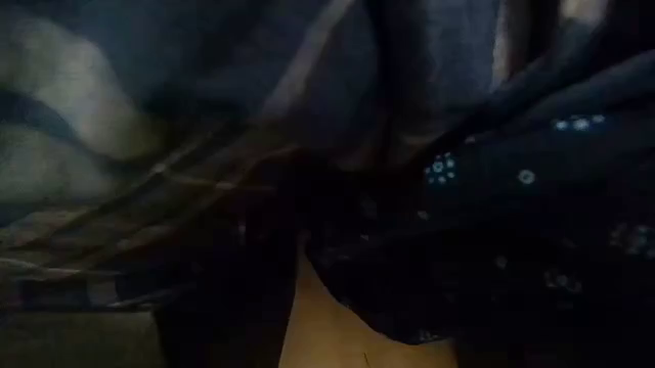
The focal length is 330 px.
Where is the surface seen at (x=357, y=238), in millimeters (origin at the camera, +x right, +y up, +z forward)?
(8, -15, 95)

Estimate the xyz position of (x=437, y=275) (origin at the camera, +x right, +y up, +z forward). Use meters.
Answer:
(0.029, -0.024, 0.088)

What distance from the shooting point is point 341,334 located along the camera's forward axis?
0.377ft

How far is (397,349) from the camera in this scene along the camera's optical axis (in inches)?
4.57

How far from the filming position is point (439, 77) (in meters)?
0.066

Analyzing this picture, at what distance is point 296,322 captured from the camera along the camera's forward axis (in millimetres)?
113

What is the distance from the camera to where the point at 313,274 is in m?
0.121

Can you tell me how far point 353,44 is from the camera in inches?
2.55

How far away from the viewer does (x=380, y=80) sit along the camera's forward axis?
70mm

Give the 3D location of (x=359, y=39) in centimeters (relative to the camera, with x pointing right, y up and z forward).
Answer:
(0.6, 2.9, 6.5)

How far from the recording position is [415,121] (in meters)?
0.073

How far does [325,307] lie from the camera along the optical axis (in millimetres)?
118
